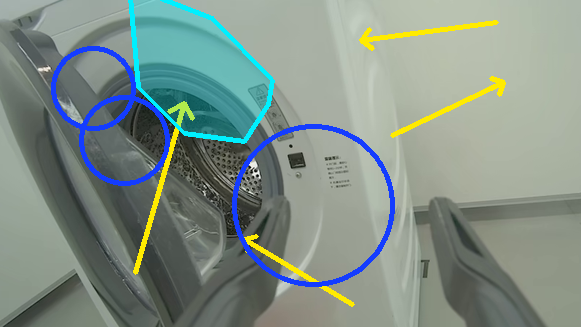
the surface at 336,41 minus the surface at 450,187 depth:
-57.9 cm.
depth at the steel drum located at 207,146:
94.5 cm.
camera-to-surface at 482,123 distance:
92.8 cm.
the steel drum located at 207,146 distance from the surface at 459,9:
70.8 cm.
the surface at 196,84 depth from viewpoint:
51.5 cm.
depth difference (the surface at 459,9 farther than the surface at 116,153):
56.6 cm.
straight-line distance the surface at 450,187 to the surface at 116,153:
94.4 cm.
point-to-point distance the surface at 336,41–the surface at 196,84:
19.7 cm.
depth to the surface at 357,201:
48.5 cm.
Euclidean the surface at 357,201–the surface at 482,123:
63.9 cm.
